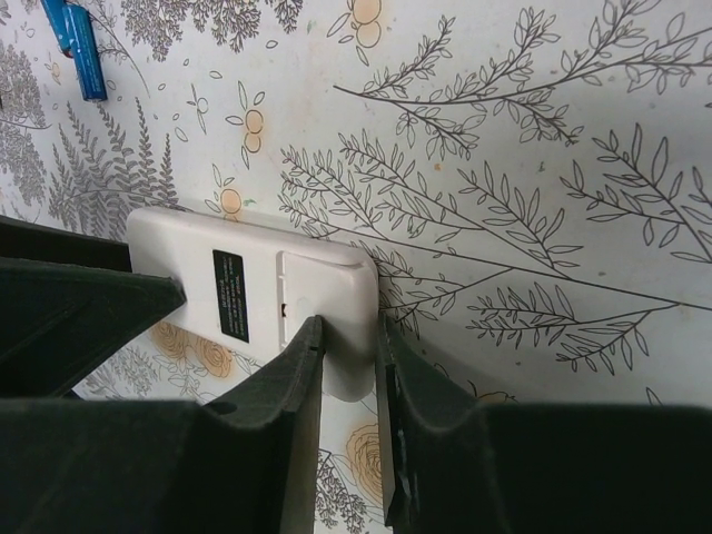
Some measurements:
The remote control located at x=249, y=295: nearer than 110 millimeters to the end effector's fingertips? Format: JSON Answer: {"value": true}
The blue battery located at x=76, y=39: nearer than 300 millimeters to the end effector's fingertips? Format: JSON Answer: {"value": true}
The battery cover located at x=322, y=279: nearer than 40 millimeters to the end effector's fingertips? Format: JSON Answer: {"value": true}
